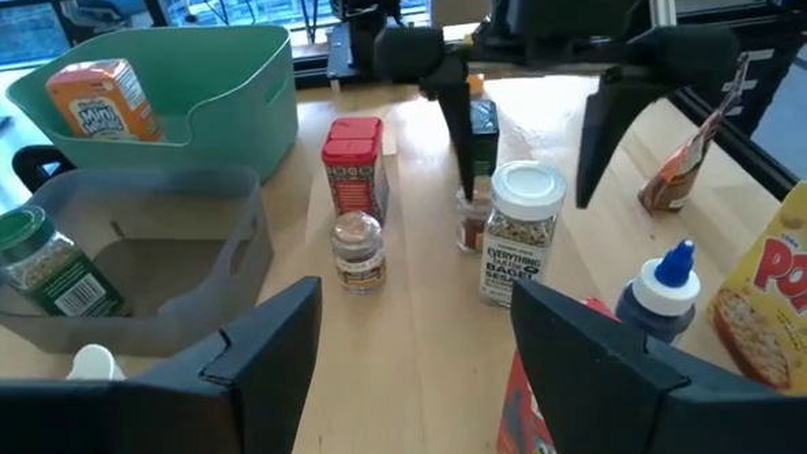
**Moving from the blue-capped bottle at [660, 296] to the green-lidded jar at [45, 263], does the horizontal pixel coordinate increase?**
No.

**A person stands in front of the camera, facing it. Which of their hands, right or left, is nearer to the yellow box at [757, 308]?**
Left.

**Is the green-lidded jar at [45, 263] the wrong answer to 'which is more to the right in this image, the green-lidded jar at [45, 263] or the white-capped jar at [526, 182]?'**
Yes.

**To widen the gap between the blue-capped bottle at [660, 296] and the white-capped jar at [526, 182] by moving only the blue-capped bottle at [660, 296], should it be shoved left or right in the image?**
Right.

